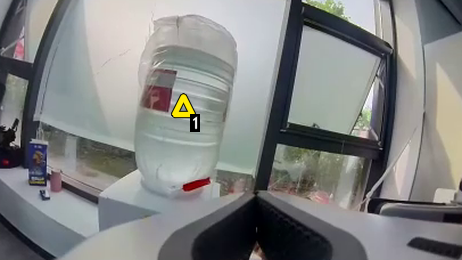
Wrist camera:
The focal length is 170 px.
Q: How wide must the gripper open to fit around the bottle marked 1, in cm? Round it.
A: 23cm.
